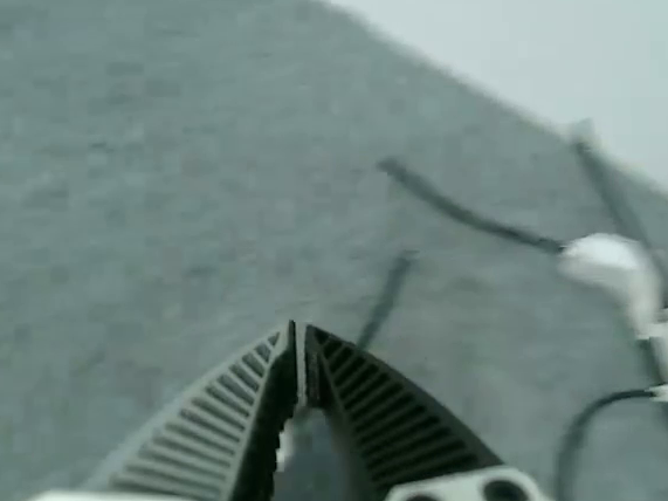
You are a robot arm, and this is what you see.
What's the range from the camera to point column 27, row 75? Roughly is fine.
22 cm
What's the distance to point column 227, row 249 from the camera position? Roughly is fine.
21 cm
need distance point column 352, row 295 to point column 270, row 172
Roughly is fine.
7 cm
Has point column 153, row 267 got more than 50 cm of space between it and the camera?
No
